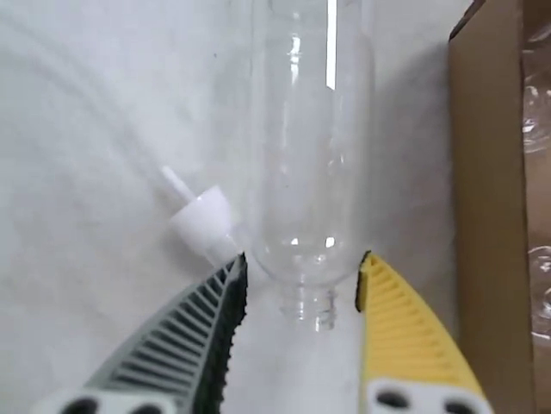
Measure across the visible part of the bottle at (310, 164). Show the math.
Actual span ~ 4.7 cm
Edges: (255, 164), (366, 165)
Span in the image = sqrt((366 - 255)**2 + (165 - 164)**2) = 111 px
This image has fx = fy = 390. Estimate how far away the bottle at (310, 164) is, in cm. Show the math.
Distance = focal length * actual span / span in the image = 390 * 4.7 / 111 = 16.5 cm
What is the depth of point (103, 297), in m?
0.164
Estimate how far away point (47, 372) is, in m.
0.163
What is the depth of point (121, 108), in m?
0.169
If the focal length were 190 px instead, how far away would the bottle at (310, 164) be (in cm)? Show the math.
Distance = focal length * actual span / span in the image = 190 * 4.7 / 111 = 8.0 cm
